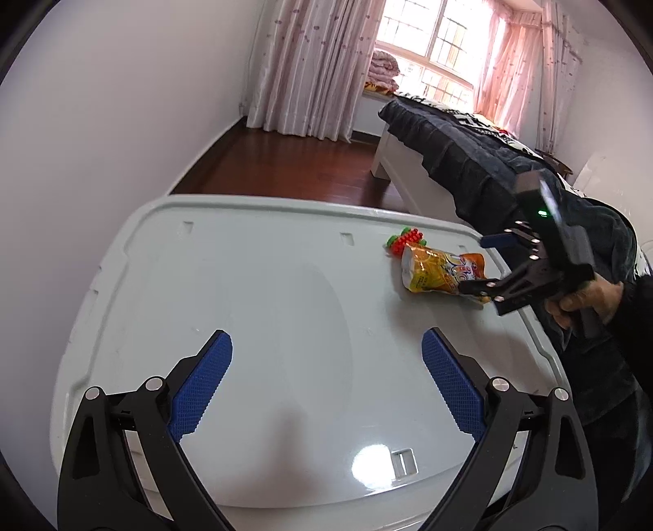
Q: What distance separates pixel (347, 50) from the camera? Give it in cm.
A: The depth is 127 cm.
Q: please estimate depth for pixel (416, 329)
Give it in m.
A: Pixel (416, 329) sits about 0.27 m away.
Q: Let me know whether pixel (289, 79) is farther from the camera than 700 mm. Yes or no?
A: Yes
